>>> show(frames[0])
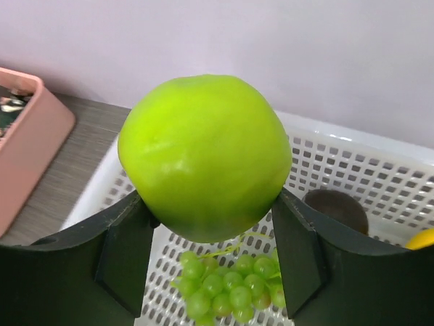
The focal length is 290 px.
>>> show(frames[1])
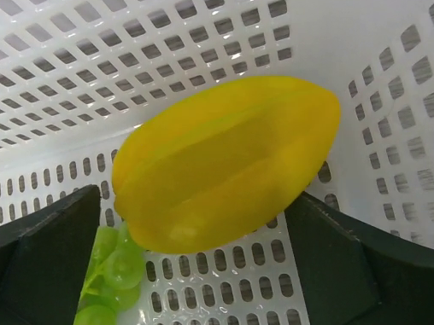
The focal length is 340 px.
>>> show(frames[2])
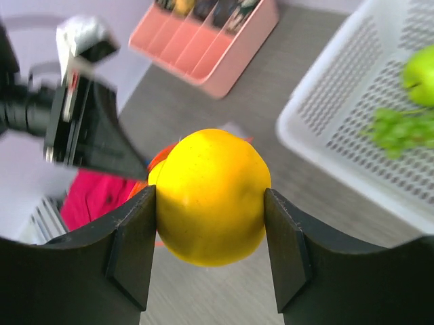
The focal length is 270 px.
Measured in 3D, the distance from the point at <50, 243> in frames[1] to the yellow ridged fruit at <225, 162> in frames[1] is 6.4 cm.
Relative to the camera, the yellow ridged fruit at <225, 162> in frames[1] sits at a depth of 12.3 cm.
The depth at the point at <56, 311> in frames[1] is 10.4 cm.
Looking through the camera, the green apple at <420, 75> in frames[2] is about 32.7 cm away.
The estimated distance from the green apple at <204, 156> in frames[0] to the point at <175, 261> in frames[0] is 24.1 cm.
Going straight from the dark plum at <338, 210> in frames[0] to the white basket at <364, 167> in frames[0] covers 4.1 cm.
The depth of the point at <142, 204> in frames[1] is 12.8 cm.
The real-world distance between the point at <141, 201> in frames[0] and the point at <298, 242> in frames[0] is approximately 6.5 cm.
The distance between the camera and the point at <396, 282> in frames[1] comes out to 7.0 cm.
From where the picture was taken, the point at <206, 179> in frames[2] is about 12.3 cm away.
